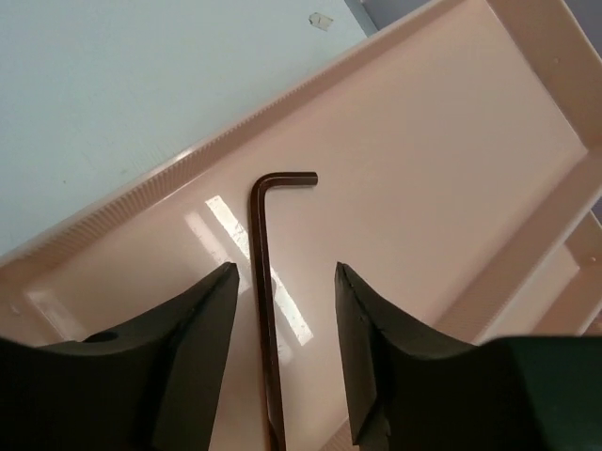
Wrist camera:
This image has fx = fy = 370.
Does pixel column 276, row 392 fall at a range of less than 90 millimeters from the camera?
No.
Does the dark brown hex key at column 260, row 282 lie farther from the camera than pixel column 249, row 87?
No.
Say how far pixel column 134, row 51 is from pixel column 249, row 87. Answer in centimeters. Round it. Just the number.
12
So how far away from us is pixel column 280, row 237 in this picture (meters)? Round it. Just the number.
0.20
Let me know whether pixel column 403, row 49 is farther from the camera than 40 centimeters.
No.
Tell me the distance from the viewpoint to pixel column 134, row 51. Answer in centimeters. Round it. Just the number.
38
